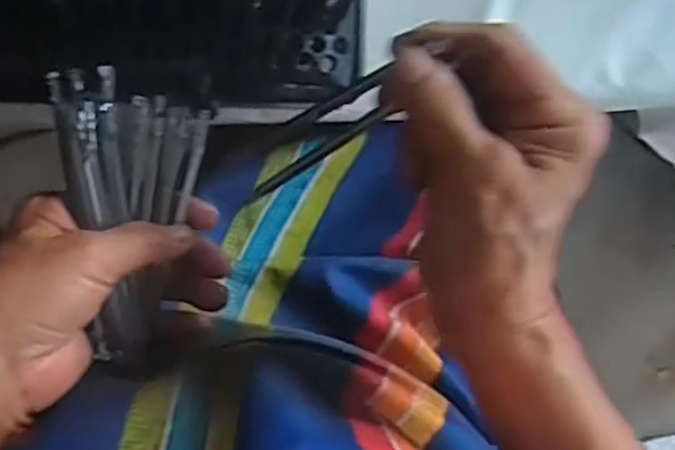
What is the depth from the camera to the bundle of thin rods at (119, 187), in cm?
34.5
